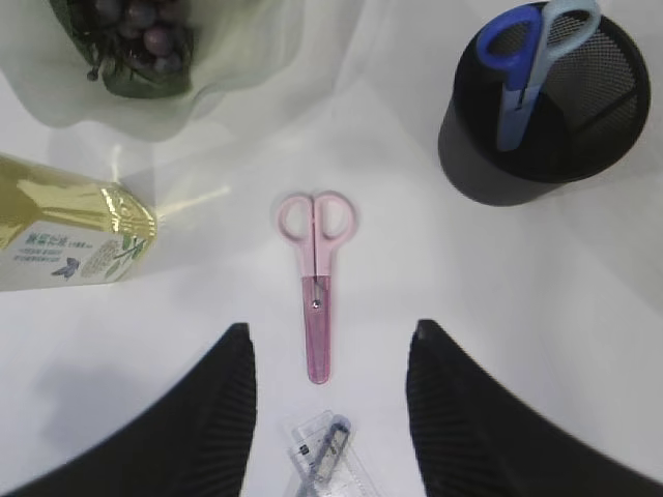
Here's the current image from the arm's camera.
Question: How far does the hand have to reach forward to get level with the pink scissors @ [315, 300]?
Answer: 7.2 in in the pointing direction.

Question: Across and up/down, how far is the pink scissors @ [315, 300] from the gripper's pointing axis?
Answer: Go 0.2 in left and 4.2 in down.

